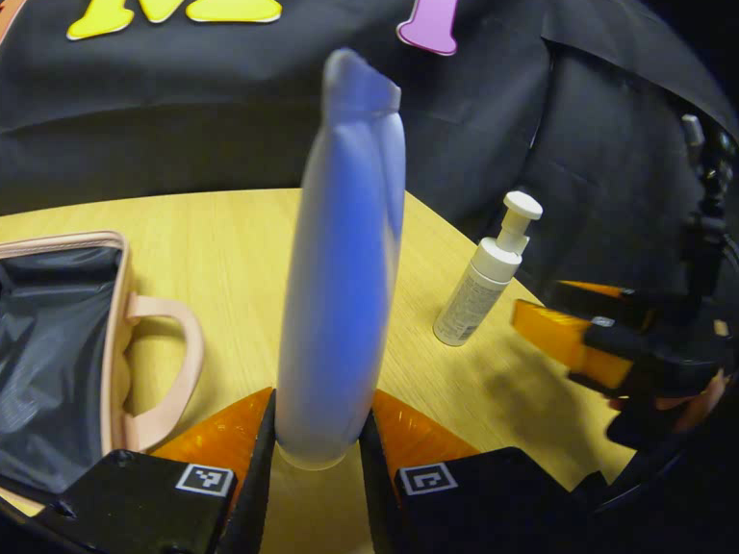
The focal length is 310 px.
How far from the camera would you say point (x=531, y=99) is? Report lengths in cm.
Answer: 54.8 centimetres.
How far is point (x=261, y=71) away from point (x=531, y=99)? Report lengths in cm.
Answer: 62.3 centimetres.
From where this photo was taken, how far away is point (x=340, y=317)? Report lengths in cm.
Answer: 8.2 centimetres.
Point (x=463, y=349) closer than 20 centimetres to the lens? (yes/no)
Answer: No.
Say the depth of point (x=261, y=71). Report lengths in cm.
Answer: 33.2 centimetres.
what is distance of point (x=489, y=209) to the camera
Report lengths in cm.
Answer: 77.6 centimetres.
